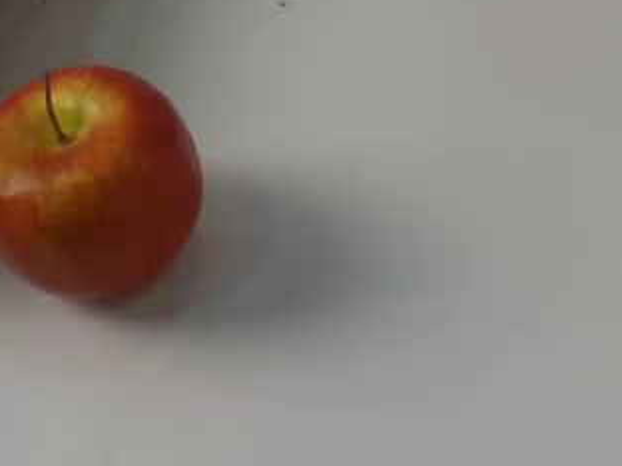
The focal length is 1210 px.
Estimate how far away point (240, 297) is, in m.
0.451
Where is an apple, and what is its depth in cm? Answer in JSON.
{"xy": [84, 182], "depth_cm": 41.1}
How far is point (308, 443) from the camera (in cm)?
41.1
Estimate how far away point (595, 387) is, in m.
0.418
